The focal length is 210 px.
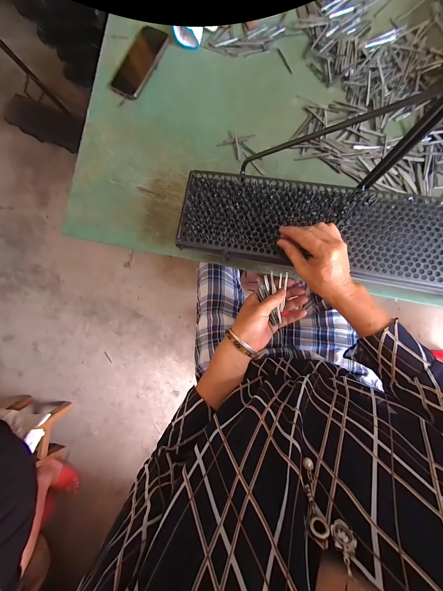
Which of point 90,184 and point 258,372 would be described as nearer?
point 258,372

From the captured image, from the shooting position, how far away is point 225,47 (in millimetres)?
483

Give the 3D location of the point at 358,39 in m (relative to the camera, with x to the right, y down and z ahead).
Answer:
(0.282, -0.526, 0.439)

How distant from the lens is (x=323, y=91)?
0.45 meters

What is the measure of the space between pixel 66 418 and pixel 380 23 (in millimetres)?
1847

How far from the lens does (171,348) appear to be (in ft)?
3.62

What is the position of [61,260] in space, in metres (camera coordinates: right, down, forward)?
(-0.881, -0.193, 1.175)

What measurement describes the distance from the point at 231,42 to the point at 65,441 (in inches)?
69.99

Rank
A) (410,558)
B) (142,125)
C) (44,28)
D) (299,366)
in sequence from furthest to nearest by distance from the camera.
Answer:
1. (44,28)
2. (142,125)
3. (299,366)
4. (410,558)

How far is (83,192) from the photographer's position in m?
0.51

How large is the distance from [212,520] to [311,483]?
0.307ft

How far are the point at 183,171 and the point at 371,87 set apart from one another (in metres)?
0.42

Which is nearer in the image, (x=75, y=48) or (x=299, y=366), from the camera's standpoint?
(x=299, y=366)

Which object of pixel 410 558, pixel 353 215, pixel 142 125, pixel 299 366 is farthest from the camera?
pixel 142 125

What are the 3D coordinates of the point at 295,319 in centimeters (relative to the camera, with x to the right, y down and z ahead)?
(12.1, 3.9, 35.0)

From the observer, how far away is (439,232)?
34.2 cm

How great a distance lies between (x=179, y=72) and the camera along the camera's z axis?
49.2 cm

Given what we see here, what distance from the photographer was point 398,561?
0.14 metres

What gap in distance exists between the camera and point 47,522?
114.5 cm

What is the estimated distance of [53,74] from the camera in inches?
46.47

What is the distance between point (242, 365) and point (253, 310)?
0.09 m

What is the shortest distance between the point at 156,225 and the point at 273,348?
374 millimetres

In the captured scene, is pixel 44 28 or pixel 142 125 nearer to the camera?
pixel 142 125
